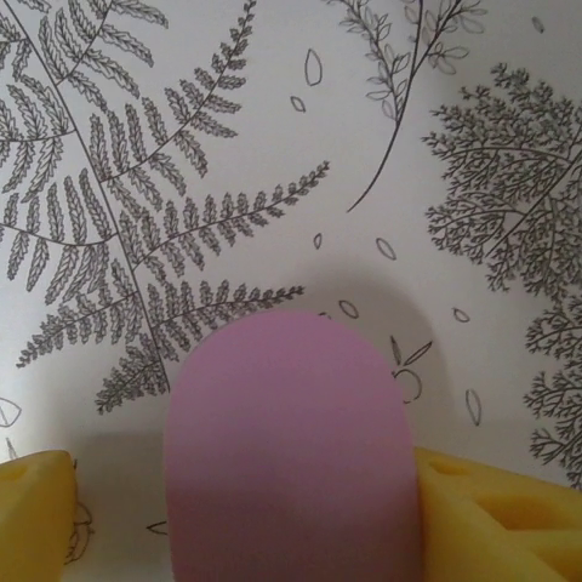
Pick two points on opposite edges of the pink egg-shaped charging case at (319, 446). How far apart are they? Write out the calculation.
Physical size ≈ 4.1 cm
Edges: (164, 446), (412, 446)
Size in the image = 412 - 164 = 248 px
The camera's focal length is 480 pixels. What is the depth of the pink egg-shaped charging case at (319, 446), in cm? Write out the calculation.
Depth = focal length × physical size / size in the image = 480 × 4.1 / 248 = 7.9 cm
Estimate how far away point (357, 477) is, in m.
0.075
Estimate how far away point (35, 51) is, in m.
0.106
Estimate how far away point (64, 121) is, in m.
0.104
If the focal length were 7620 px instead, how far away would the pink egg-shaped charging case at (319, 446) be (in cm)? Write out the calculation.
Depth = focal length × physical size / size in the image = 7620 × 4.1 / 248 = 126.0 cm
